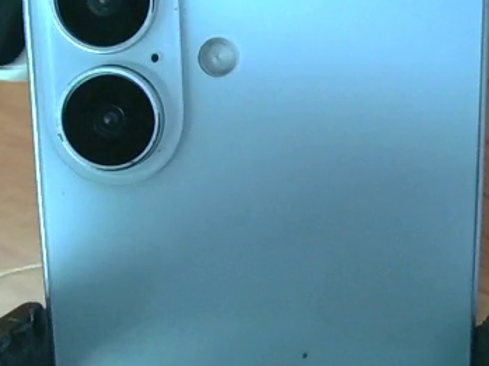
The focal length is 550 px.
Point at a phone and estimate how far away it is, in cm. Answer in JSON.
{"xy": [261, 77], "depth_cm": 8.3}
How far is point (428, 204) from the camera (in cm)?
8.6
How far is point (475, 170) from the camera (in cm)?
8.5
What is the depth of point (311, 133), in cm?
8.4
